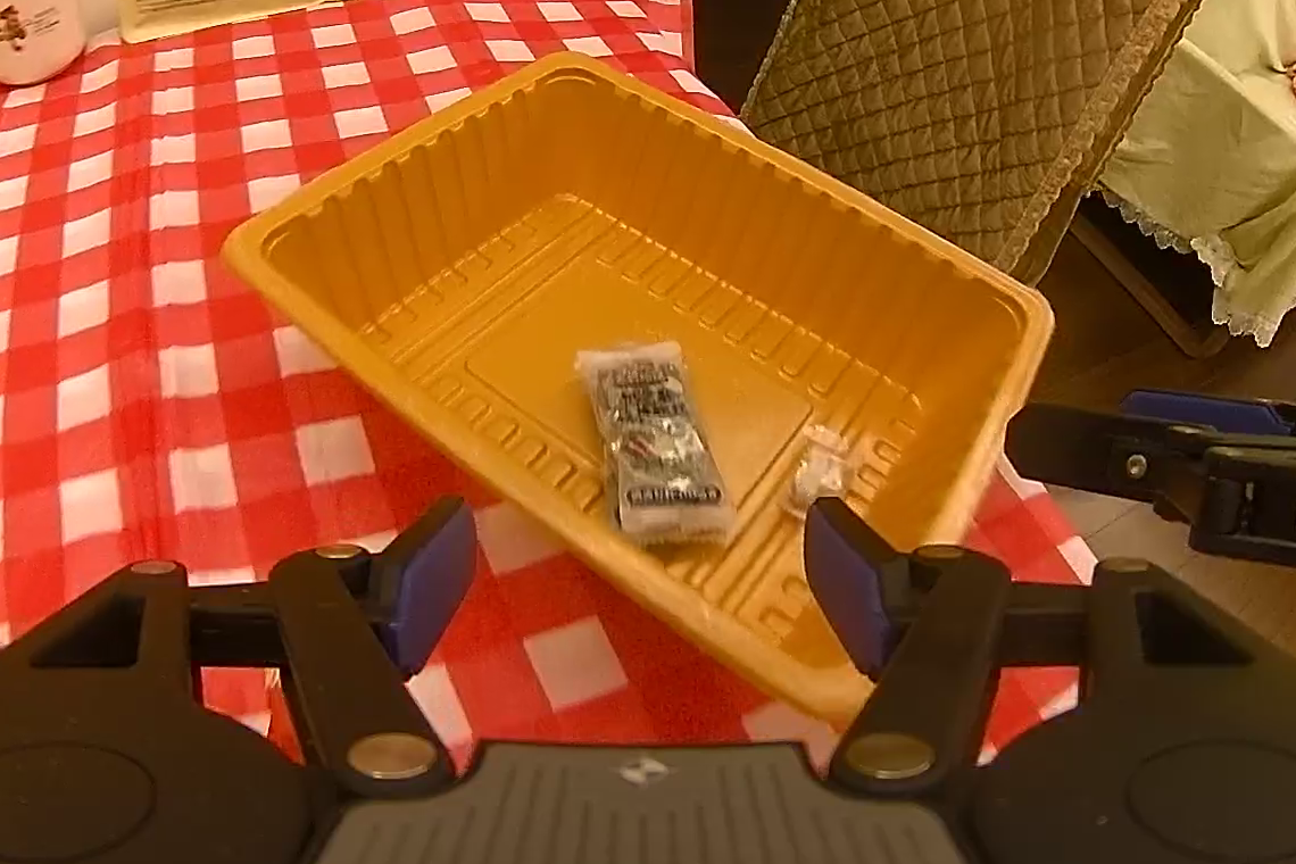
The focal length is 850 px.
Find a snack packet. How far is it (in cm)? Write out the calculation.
Pixel: (656, 458)
Endpoints: (604, 458), (703, 433)
Span in the image = sqrt((703 - 604)^2 + (458 - 433)^2) = 102 px
Actual span ≈ 3.9 cm
Distance from the camera = focal length * actual span / span in the image = 850 * 3.9 / 102 = 32.5 cm
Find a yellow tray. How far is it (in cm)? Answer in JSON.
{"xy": [392, 180], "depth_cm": 34.5}
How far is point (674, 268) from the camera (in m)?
0.41
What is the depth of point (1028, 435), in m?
0.19
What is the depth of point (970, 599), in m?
0.09
